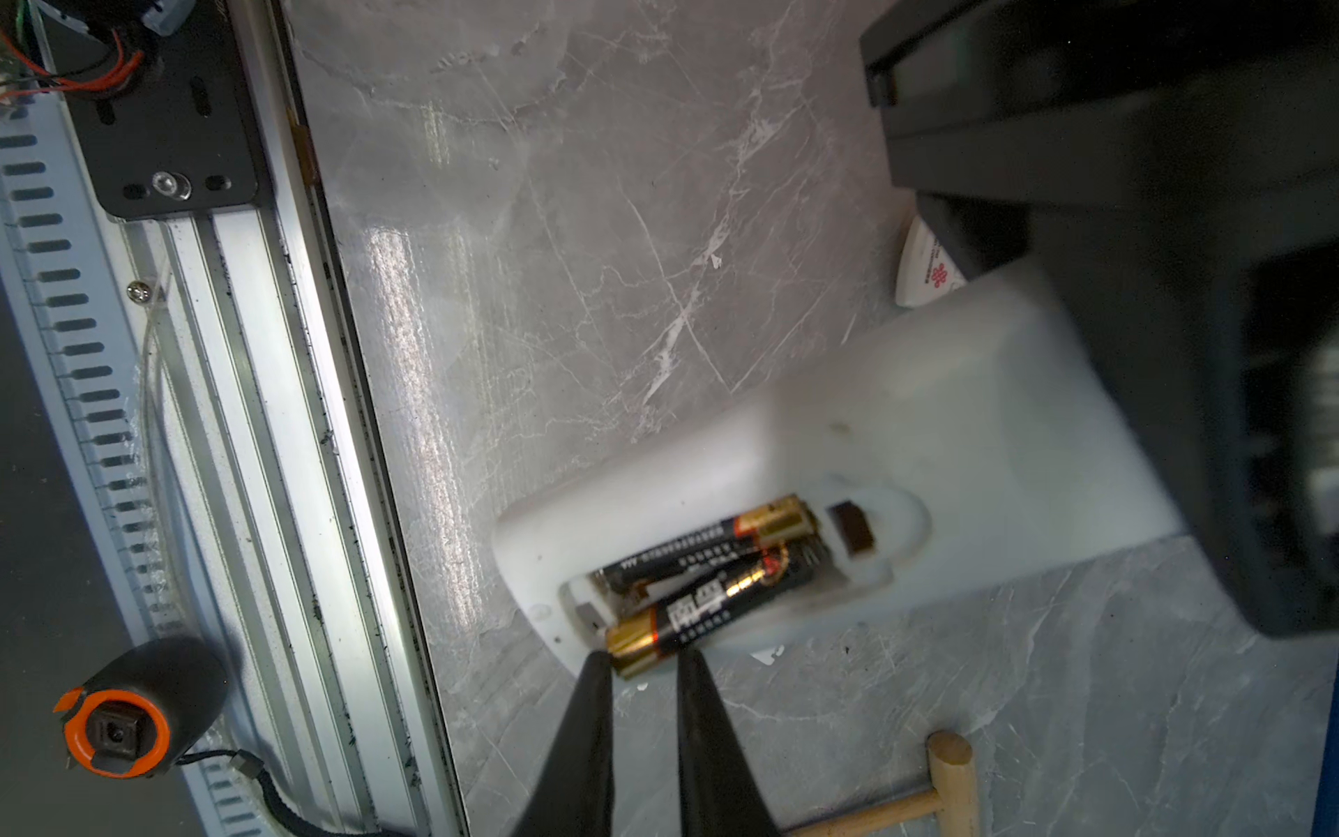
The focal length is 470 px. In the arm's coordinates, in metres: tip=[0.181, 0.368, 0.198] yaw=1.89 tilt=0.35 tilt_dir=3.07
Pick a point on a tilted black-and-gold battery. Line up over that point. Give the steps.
Tilted black-and-gold battery: pixel (696, 612)
Going straight down, the gripper lands at: (649, 674)
Gap right in the picture ≈ 0.009 m
Gap up in the picture ≈ 0.014 m
Picture right, in the arm's axes = (cos(yaw), sin(yaw)) = (cos(1.89), sin(1.89)) = (-0.314, 0.949)
Picture up, in the arm's axes = (-sin(yaw), cos(yaw)) = (-0.949, -0.314)
Move = gap right × picture right + gap up × picture up = 0.009 × (-0.314, 0.949) + 0.014 × (-0.949, -0.314) = (-0.016, 0.004) m
Target = tip + move = (0.181, 0.368) + (-0.016, 0.004) = (0.165, 0.372) m
Distance to move = √((-0.016)² + 0.004²) = 0.016 m
Lined up before the move (within 0.02 m)? 0.016 < 0.02, so yes
